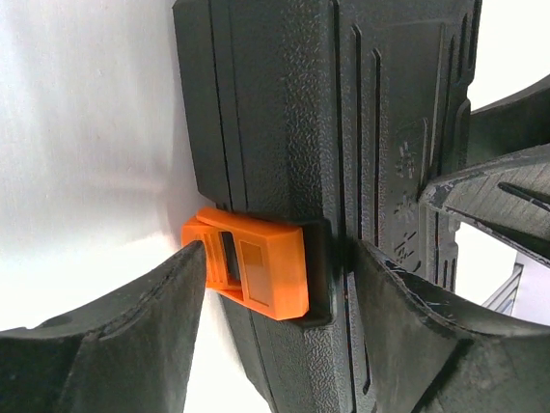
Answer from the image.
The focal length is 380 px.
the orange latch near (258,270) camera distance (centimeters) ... 13.4
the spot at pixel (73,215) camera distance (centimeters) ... 13.4
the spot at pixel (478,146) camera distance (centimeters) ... 22.5
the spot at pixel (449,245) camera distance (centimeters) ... 22.0
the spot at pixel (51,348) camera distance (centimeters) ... 5.2
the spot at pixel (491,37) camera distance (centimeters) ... 36.9
